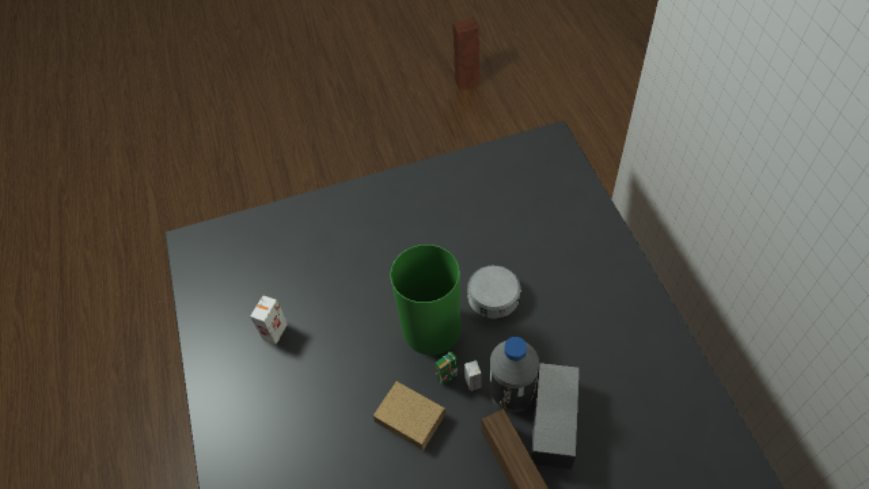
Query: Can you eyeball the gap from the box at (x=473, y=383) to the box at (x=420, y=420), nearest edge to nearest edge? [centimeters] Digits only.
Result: 5
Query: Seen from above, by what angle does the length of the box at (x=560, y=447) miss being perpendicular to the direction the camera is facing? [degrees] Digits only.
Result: 81
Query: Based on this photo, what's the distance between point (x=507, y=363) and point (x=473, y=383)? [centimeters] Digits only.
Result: 11
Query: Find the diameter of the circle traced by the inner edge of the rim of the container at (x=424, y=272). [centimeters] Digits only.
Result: 10
